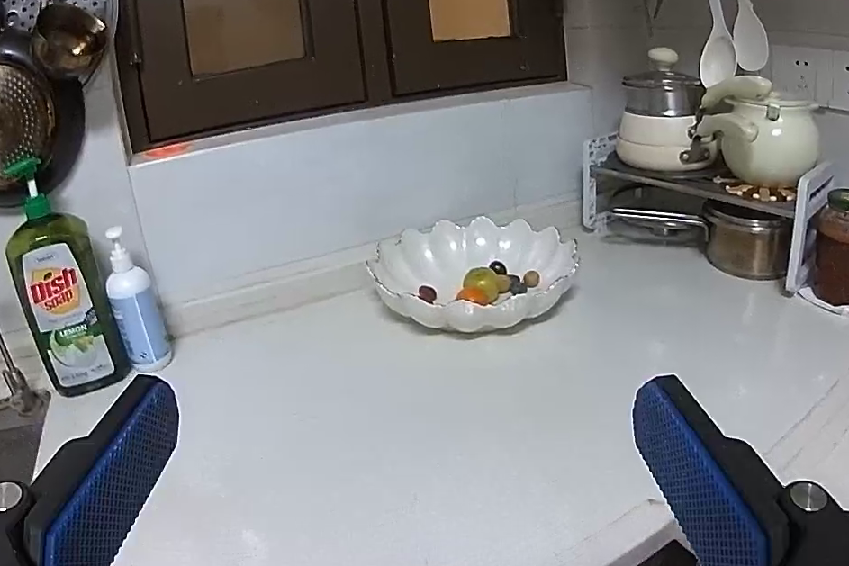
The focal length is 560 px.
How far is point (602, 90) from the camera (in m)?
0.965
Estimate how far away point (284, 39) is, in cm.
79.7
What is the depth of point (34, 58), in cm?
51.6
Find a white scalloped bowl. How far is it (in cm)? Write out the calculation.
Pixel: (434, 257)
Edges: (374, 285), (577, 264)
Span in pixels = sqrt((577 - 374)^2 + (285 - 264)^2) = 204 px
Physical span ≈ 27.7 cm
Depth = focal length * physical span / span in pixels = 560 * 27.7 / 204 = 76.0 cm
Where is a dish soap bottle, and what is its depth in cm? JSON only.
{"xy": [49, 254], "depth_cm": 54.6}
